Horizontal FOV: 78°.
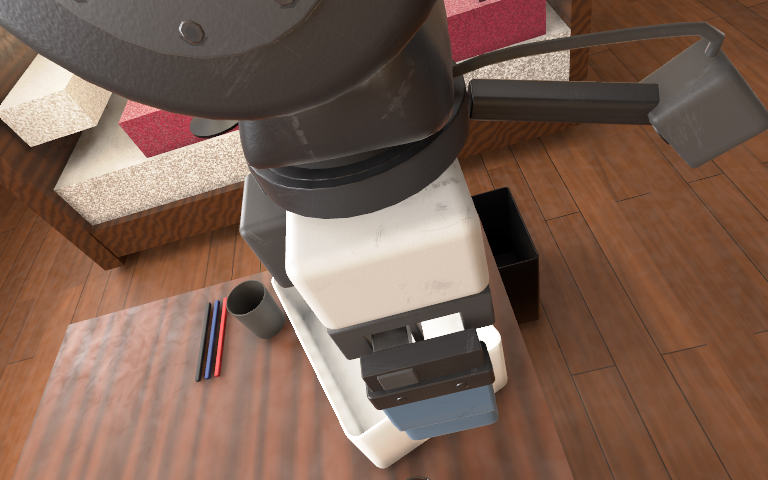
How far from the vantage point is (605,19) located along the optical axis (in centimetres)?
253.0

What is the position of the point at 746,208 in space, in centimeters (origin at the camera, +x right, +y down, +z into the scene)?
(123.1, -10.7, 162.1)

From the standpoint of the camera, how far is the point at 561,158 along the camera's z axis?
6.517 ft

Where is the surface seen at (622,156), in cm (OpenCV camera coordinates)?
(95.3, -33.4, 190.7)

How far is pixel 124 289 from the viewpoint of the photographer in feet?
7.149

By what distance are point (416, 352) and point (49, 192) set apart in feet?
7.213

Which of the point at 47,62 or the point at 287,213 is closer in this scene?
the point at 287,213

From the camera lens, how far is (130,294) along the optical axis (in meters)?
2.148

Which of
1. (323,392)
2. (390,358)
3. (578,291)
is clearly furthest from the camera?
(578,291)

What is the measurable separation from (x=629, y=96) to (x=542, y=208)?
1800mm

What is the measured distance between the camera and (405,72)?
100 mm

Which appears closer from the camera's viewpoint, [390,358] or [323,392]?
[390,358]

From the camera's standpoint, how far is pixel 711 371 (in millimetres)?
1334

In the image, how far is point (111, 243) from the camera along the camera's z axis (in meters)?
2.108

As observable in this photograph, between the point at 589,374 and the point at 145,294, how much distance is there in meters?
1.819

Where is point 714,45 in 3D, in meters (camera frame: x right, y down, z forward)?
(0.085, -0.050, 0.122)

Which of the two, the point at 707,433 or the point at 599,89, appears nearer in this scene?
the point at 599,89

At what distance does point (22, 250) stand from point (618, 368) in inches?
114.99

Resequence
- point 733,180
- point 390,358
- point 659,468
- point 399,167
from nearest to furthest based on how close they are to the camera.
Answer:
1. point 399,167
2. point 390,358
3. point 659,468
4. point 733,180

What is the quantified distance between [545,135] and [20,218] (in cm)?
294.8

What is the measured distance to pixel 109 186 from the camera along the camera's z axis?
1.928m

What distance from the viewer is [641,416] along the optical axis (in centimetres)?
130.8
